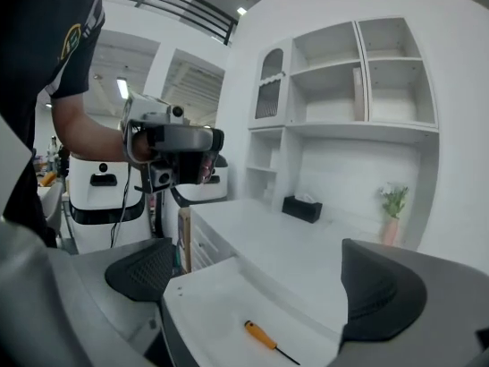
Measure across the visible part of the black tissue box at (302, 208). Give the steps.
Real size ≈ 20.9 cm
Opposite edges: (283, 204), (319, 213)
Apparent size = √((319 - 283)² + (213 - 204)²) = 37 px
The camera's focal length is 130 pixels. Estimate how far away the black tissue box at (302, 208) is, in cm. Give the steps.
Depth = focal length · real size / apparent size = 130 · 20.9 / 37 = 73.4 cm
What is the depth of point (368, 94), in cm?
40.3
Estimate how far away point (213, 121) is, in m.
4.136
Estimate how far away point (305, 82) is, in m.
0.697
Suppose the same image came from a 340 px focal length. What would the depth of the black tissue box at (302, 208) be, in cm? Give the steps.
Depth = focal length · real size / apparent size = 340 · 20.9 / 37 = 192.1 cm
